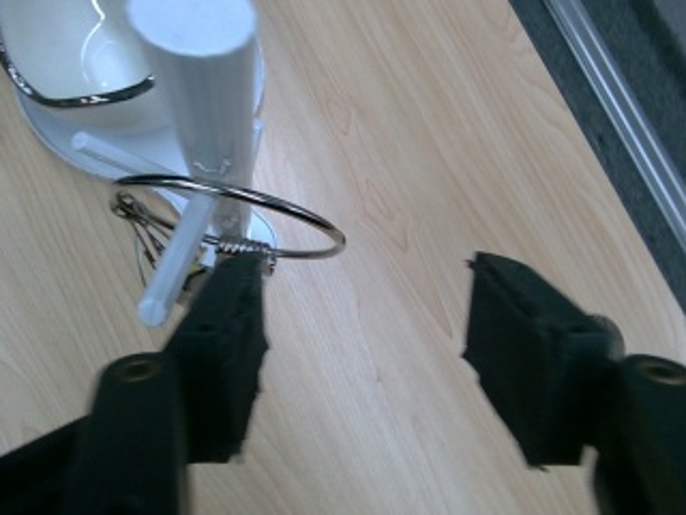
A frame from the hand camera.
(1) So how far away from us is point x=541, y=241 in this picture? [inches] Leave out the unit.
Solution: 14.5
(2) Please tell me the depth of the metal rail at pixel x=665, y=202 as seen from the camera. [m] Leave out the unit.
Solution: 1.106
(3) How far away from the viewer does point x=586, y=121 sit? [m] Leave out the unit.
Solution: 1.103
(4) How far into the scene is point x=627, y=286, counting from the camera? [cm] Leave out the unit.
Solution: 37.7
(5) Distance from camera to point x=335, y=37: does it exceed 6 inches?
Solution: Yep.
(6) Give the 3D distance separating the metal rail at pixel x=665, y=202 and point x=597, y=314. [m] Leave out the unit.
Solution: 0.939
